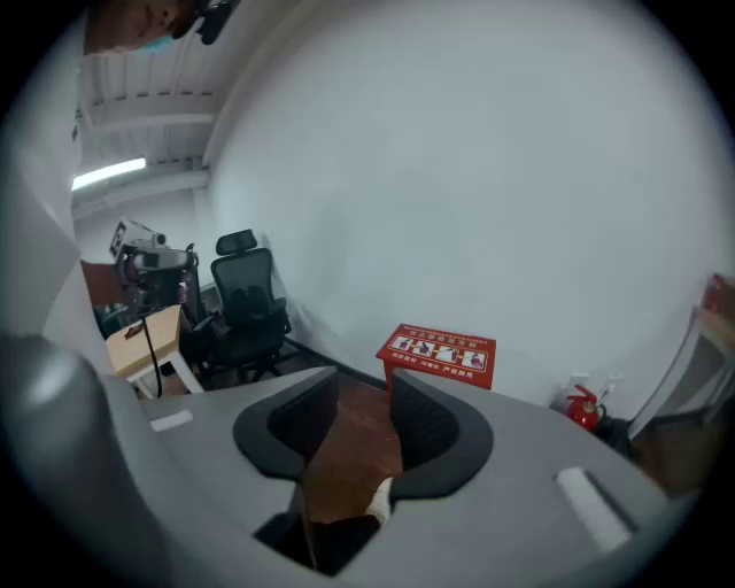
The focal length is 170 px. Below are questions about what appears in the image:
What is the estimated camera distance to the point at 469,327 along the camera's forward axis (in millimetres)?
564

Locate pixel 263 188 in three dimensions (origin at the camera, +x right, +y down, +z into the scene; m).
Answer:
(-0.655, -0.635, 0.898)

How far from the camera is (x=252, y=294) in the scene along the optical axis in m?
1.034

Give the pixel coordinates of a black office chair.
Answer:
(248, 304)

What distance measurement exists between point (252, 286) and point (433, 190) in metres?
1.159

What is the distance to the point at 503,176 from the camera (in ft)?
1.189

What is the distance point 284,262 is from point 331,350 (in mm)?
628

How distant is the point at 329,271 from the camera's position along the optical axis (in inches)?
32.81

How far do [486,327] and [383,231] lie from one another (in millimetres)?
507

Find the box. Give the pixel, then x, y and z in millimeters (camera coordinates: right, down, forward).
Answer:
(439, 351), at (238, 207, 541)

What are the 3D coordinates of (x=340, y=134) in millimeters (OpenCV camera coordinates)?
(-112, -626, 556)

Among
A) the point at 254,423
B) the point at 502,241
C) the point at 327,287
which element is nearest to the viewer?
the point at 254,423

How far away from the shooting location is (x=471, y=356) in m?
0.495

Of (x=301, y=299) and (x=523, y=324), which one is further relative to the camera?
(x=301, y=299)

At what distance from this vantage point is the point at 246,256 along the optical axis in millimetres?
991

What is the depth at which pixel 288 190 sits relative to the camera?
794mm

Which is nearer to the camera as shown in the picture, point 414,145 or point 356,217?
point 414,145

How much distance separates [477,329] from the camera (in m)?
0.549

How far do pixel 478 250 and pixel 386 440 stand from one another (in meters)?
1.039
